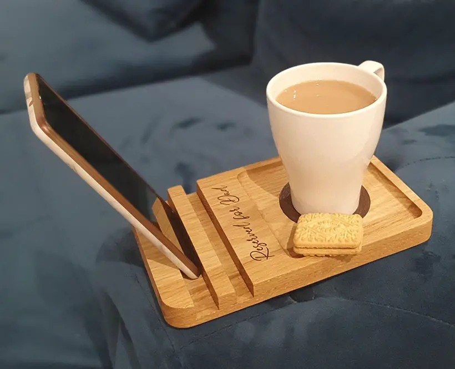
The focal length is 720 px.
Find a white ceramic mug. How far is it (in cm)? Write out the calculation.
Position in the image: (327, 138)
Endpoints: (318, 211), (336, 62)
Size in the image = sqrt((336 - 318)**2 + (211 - 62)**2) = 150 px
True size ~ 12.0 cm
Depth = focal length * true size / size in the image = 720 * 12.0 / 150 = 57.6 cm
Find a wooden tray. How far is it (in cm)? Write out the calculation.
Position in the image: (265, 241)
Endpoints: (147, 268), (427, 206)
Size in the image = sqrt((427 - 147)**2 + (268 - 206)**2) = 287 px
True size ~ 23.8 cm
Depth = focal length * true size / size in the image = 720 * 23.8 / 287 = 59.7 cm
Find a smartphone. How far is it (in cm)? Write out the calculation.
Position in the image: (104, 170)
Endpoints: (24, 81), (198, 274)
Size in the image = sqrt((198 - 24)**2 + (274 - 81)**2) = 260 px
True size ~ 21.6 cm
Depth = focal length * true size / size in the image = 720 * 21.6 / 260 = 59.8 cm
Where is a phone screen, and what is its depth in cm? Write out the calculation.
Position in the image: (96, 152)
Endpoints: (38, 78), (155, 221)
Size in the image = sqrt((155 - 38)**2 + (221 - 78)**2) = 185 px
True size ~ 16.2 cm
Depth = focal length * true size / size in the image = 720 * 16.2 / 185 = 63.0 cm
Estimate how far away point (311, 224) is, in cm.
58.2
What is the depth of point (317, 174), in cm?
58.3
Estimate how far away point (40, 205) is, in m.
0.82
